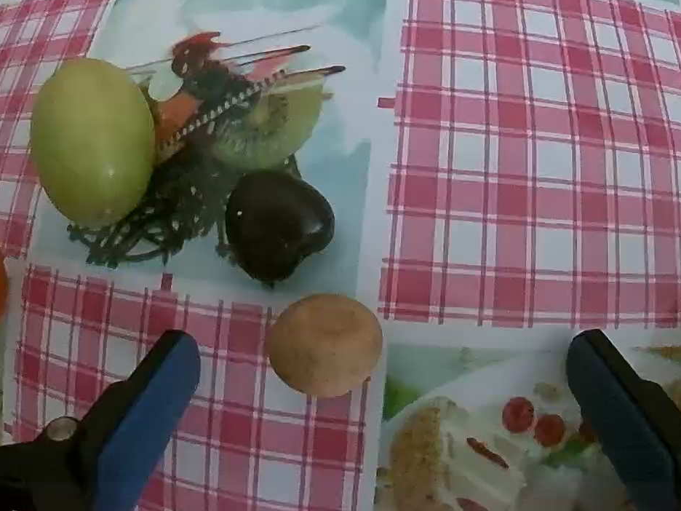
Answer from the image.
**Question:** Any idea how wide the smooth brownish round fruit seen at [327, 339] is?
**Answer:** about 24 millimetres

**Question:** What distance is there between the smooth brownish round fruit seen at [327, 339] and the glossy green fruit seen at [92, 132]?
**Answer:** about 77 millimetres

